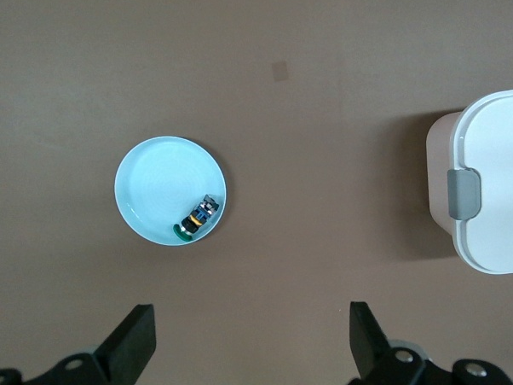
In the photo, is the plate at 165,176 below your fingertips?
no
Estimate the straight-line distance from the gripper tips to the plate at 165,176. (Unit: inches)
17.3 in
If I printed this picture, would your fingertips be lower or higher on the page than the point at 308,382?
higher
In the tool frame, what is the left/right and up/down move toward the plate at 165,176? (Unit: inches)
left: 6.9 in and up: 1.6 in
